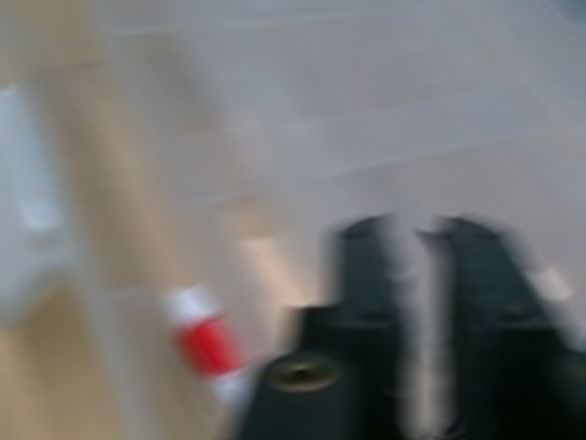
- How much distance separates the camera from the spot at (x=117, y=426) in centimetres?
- 26.1 centimeters
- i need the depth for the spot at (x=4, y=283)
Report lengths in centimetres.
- 21.3 centimeters
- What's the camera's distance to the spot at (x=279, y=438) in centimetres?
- 6.3 centimeters
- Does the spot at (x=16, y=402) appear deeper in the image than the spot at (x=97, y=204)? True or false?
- false
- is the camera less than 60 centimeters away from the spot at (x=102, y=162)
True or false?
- true
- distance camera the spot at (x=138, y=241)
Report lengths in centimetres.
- 31.6 centimeters
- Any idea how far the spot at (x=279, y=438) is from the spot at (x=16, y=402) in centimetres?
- 22.8 centimeters
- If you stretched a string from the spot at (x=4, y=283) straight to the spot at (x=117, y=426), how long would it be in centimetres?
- 8.1 centimeters
